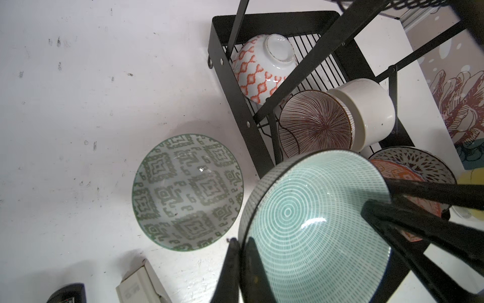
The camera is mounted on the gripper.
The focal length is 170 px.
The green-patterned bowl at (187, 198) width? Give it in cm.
11.7 cm or so.
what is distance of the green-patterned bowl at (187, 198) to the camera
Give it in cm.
The camera is 22.8 cm from the green-patterned bowl at (187, 198).
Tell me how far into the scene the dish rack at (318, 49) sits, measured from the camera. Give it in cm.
I'd estimate 11.7 cm.
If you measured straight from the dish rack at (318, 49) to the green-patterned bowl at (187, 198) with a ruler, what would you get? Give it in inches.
Estimated: 8.2 in.
